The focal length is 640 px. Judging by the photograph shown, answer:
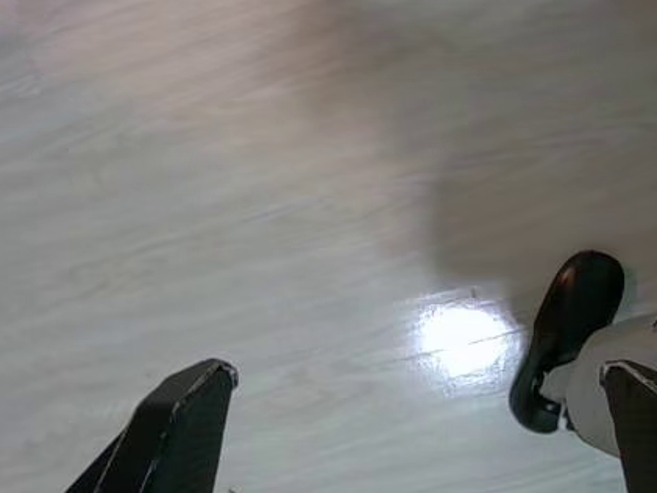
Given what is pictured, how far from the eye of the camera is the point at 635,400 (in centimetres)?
9.8

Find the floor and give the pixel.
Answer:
[180,180]

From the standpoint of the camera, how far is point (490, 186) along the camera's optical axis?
2.029 ft

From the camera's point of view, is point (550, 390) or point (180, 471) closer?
point (180, 471)

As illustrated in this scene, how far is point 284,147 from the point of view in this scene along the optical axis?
0.649 meters

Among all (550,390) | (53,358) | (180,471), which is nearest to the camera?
(180,471)

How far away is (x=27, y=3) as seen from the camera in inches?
26.52

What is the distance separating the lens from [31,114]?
0.687 metres

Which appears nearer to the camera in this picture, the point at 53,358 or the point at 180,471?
the point at 180,471

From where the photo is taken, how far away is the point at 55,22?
67.1 cm

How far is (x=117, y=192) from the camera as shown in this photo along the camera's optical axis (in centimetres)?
68.3

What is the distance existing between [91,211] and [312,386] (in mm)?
298

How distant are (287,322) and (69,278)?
0.807ft

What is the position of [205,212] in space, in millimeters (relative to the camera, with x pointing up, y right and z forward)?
(34, -127, 669)

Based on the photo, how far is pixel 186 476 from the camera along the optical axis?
87 millimetres

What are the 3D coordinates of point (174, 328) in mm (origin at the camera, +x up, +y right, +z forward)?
(-89, -166, 692)

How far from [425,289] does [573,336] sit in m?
0.151

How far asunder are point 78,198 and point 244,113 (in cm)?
20.2
